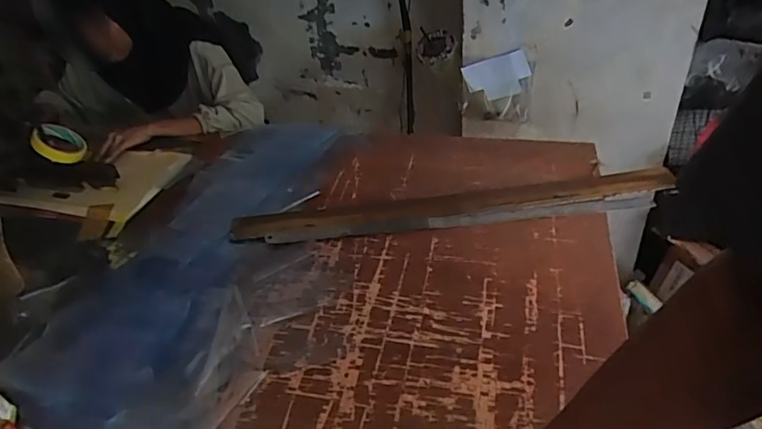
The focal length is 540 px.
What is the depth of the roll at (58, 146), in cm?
103.8
